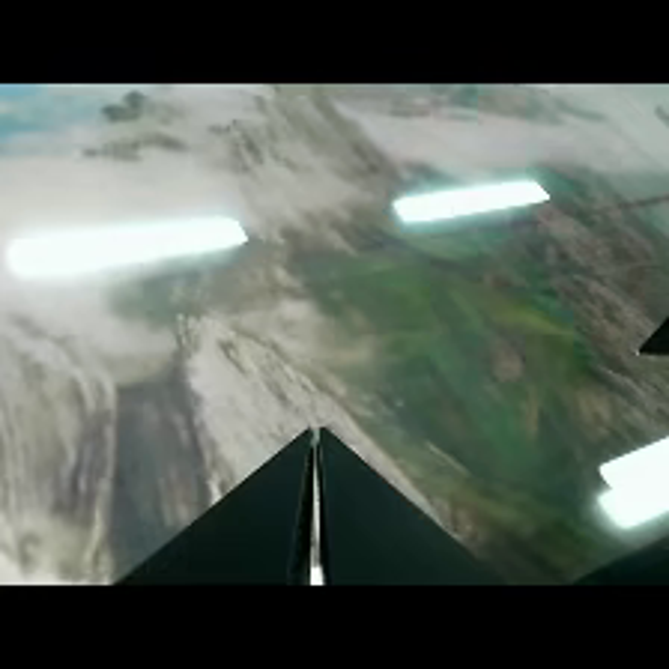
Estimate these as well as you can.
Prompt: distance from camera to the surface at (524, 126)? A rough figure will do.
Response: 0.82m

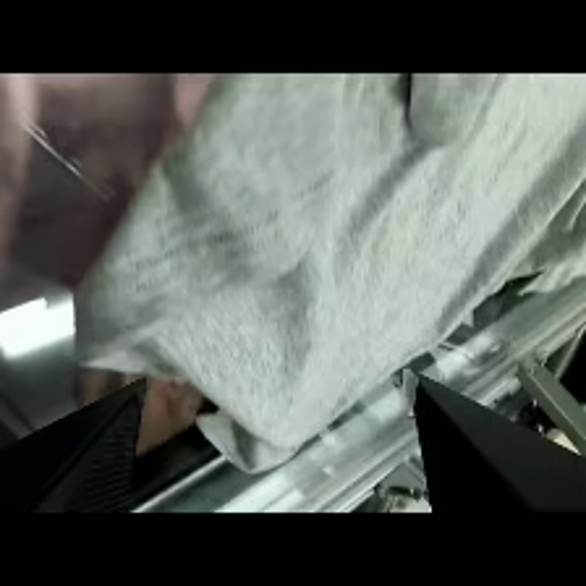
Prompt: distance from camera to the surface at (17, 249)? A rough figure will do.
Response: 0.21m

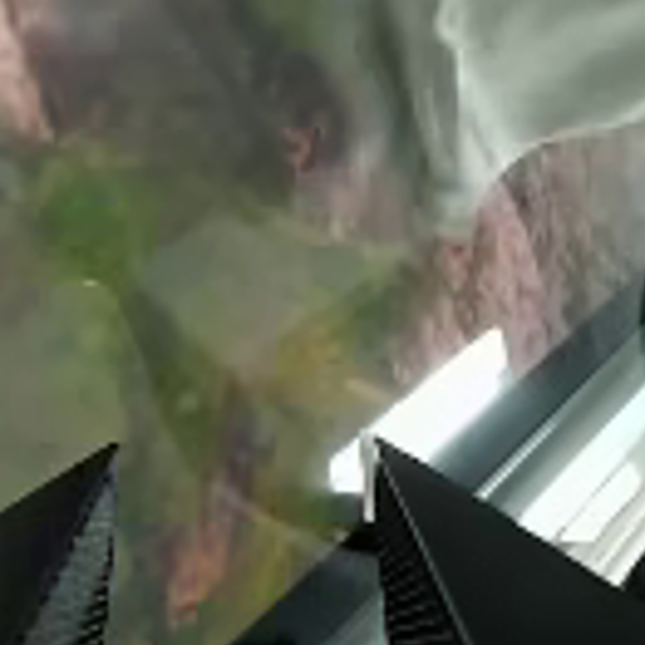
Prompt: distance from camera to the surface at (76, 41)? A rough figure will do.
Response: 0.43m

